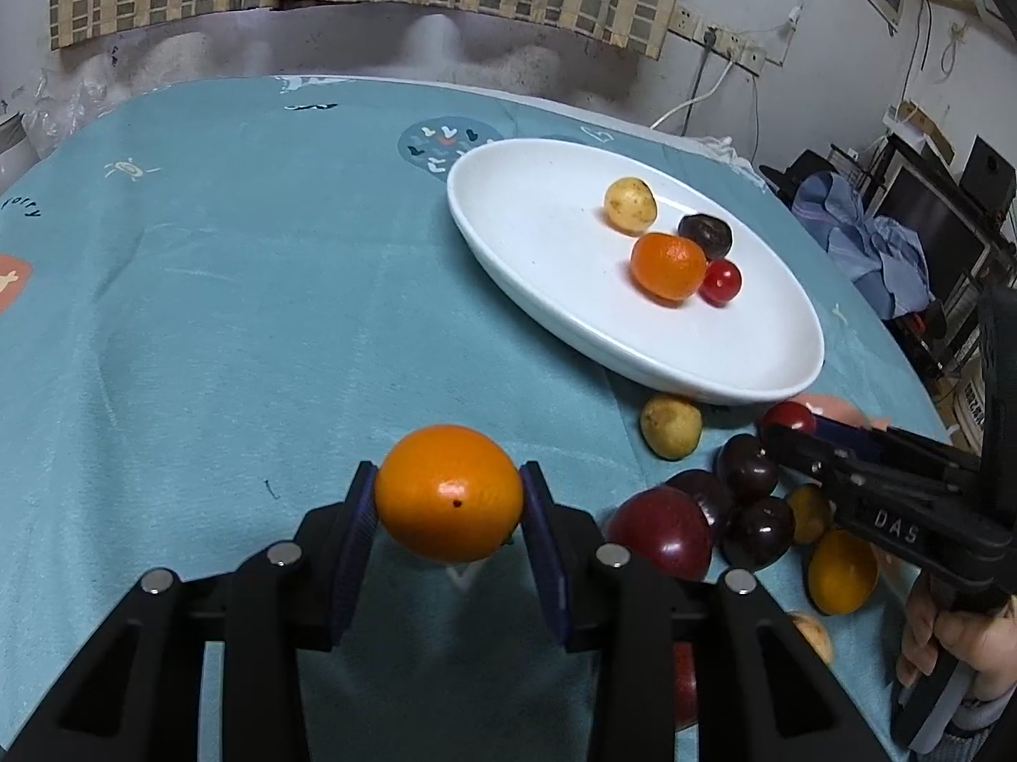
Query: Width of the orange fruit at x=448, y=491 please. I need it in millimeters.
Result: Something like 36mm.
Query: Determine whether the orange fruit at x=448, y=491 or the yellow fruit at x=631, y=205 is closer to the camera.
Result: That would be the orange fruit.
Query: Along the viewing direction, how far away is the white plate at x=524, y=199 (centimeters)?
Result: 27.7cm from the camera.
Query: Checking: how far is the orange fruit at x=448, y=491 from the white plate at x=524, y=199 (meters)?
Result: It comes to 0.232m.
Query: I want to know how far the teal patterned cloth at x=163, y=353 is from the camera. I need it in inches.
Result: The depth is 6.1in.
